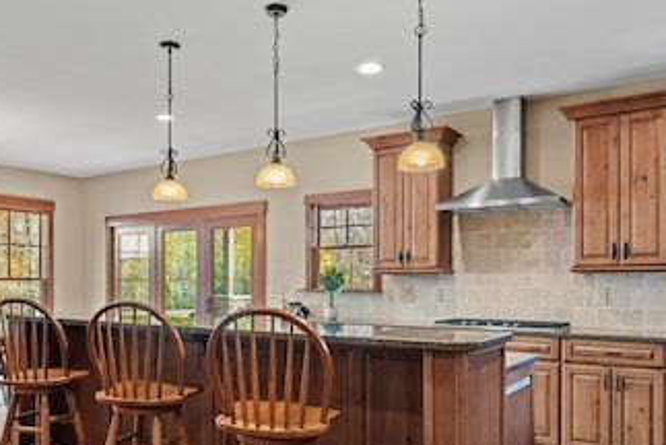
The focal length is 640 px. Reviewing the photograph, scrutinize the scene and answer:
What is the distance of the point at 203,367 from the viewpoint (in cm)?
303

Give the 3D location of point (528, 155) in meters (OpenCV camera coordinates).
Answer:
(1.51, -0.50, 5.21)

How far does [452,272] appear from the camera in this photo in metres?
5.42

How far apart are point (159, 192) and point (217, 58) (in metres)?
0.96

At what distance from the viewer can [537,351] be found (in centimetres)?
440

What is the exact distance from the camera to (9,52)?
4014 millimetres

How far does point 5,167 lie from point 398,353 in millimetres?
6549

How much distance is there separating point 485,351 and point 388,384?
17.1 inches

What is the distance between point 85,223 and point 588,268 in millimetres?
6237

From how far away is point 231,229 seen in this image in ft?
22.8

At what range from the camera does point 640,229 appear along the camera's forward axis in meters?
4.52

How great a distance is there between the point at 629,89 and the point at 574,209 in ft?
3.10

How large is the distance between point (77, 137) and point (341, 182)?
262cm

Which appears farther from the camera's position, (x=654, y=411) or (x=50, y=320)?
(x=654, y=411)

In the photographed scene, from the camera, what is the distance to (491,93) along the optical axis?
511 cm

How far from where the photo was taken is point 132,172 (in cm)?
790

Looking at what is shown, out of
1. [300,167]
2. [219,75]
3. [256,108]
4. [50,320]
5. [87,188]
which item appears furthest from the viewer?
[87,188]

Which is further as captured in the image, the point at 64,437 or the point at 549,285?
the point at 549,285

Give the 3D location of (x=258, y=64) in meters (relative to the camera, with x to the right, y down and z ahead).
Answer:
(-0.51, -1.04, 4.41)

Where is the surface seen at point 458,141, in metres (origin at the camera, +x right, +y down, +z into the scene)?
(1.03, -0.66, 5.53)

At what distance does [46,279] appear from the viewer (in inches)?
305

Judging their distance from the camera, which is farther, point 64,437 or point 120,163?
point 120,163

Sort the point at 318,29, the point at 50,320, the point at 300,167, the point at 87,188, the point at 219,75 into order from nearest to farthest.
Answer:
1. the point at 50,320
2. the point at 318,29
3. the point at 219,75
4. the point at 300,167
5. the point at 87,188
